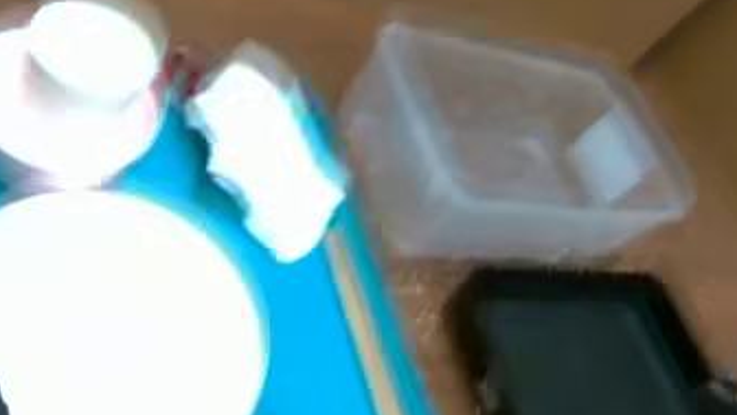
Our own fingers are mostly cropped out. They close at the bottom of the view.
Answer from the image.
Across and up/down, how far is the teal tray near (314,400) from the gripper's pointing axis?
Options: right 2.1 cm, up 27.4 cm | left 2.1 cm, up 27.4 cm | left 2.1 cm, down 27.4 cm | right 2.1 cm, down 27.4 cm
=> left 2.1 cm, down 27.4 cm
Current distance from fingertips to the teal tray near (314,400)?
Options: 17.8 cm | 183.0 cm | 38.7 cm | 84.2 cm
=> 38.7 cm
